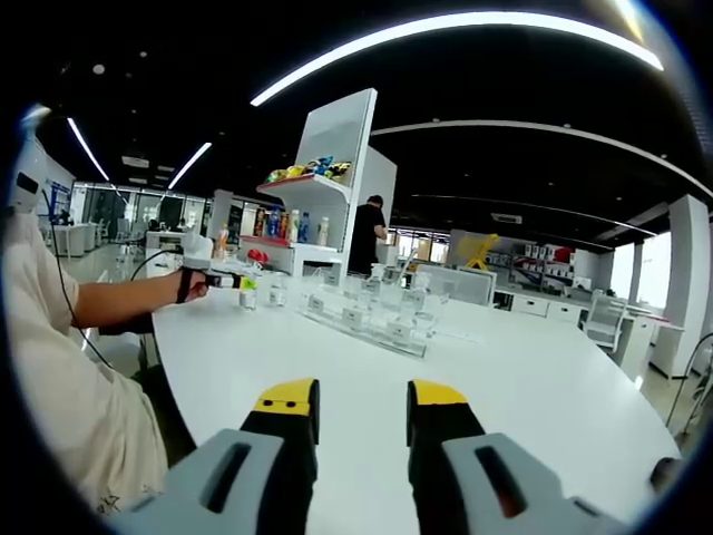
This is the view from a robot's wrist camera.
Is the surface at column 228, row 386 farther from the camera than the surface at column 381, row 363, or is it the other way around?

The surface at column 381, row 363.

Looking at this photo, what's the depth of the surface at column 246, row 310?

Roughly 51.8 cm.

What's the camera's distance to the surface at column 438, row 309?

Roughly 45.9 cm.

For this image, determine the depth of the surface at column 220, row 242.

Roughly 126.4 cm.

